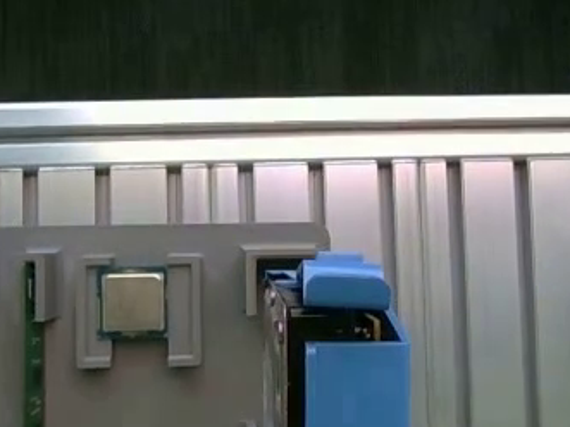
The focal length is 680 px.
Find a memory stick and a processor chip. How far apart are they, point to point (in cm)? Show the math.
Memory stick: at (31, 376), depth: about 34.3 cm
Processor chip: at (133, 302), depth: about 35.3 cm
Offset across the image: about 6.1 cm
Depth offset = 35.3 - 34.3 = 1.0 cm
Total distance = sqrt(offset across the image^2 + depth offset^2) = sqrt(6.1^2 + 1.0^2) = 6.2 cm
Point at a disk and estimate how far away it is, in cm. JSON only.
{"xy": [343, 383], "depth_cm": 12.6}
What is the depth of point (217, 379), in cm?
36.6
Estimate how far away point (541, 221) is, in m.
0.393
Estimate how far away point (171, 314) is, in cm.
35.8
